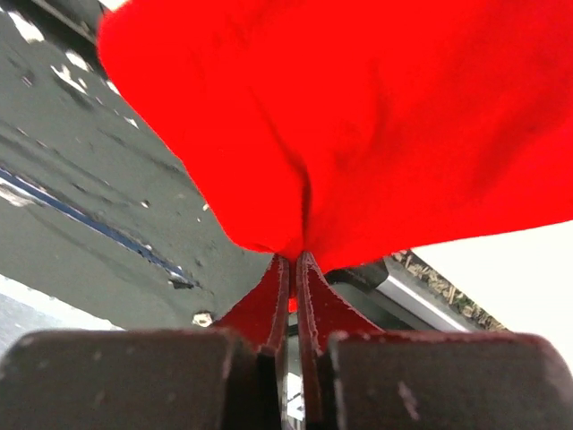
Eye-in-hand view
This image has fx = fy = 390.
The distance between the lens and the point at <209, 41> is 0.131 metres.
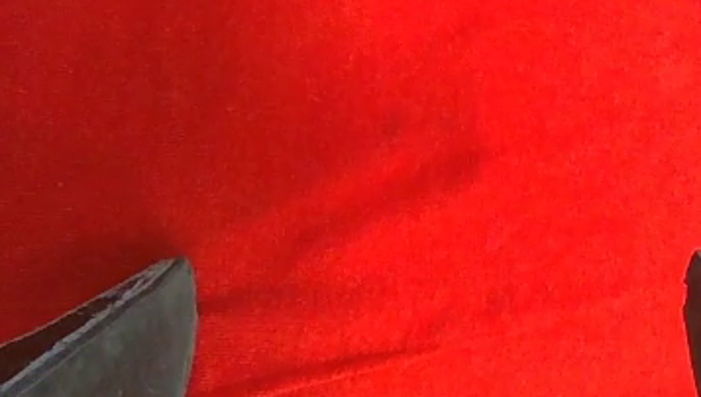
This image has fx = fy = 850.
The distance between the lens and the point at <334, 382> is 0.169 metres.
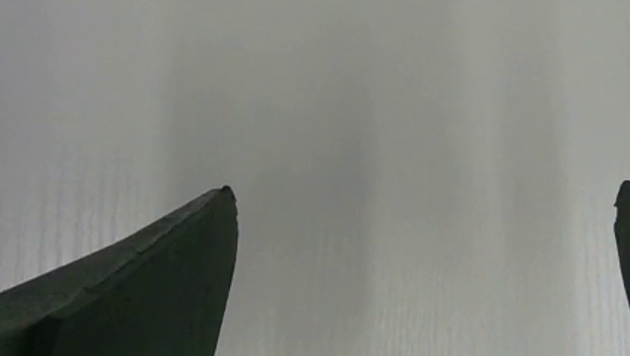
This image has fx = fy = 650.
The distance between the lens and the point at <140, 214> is 0.238 metres.
